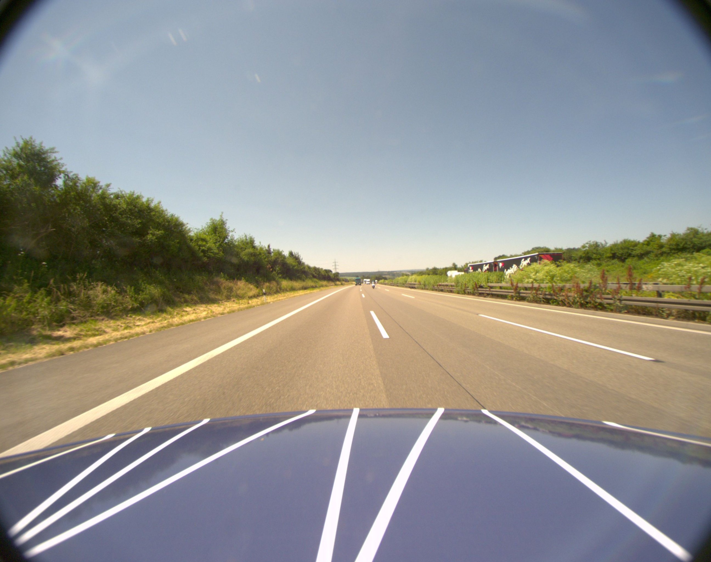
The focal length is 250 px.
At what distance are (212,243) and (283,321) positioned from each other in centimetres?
1911

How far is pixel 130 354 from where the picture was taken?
6.20 m

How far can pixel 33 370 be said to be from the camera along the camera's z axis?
5358mm

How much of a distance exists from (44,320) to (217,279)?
44.0 feet

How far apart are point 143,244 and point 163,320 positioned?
24.5 ft

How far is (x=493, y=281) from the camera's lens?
19.2 m

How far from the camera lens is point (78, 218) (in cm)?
1270

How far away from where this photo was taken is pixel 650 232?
103 feet

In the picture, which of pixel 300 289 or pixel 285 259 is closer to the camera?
pixel 300 289

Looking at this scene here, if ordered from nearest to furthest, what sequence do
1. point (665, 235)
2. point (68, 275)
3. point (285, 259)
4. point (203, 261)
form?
1. point (68, 275)
2. point (203, 261)
3. point (665, 235)
4. point (285, 259)

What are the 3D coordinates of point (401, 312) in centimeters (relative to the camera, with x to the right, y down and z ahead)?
(223, 145, 1245)

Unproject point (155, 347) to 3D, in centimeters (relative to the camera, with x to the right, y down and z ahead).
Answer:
(-553, 175, 688)

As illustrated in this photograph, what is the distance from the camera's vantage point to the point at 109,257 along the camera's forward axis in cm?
1420

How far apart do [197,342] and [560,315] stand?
13944 mm

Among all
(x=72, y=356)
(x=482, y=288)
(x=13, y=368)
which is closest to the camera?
(x=13, y=368)

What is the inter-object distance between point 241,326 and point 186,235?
15171mm

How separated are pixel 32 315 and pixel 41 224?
6.07 meters

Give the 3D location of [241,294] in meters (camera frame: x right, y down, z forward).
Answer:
(-10.44, 0.96, 22.66)

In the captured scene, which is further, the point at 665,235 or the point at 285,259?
the point at 285,259

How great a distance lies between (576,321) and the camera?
9.29 m

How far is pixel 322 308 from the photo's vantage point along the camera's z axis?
1571cm

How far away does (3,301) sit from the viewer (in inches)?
313

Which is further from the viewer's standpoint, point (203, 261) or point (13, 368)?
point (203, 261)
